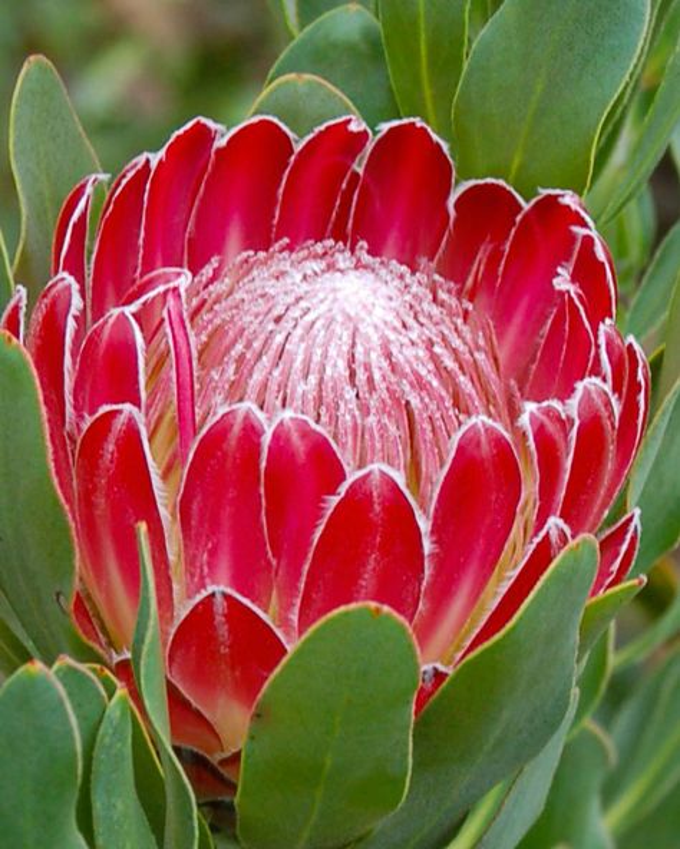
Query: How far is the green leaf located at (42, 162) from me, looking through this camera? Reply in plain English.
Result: Approximately 44.8 cm.
